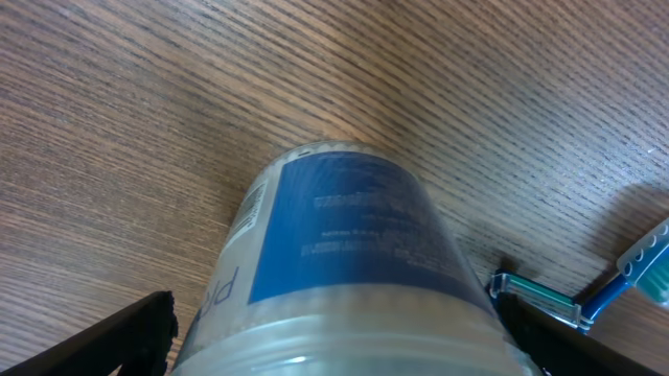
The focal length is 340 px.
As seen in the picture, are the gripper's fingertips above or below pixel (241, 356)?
above
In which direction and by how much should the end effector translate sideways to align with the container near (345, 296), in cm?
0.3 right
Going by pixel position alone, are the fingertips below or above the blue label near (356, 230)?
below
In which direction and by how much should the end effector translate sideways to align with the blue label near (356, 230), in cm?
0.6 right
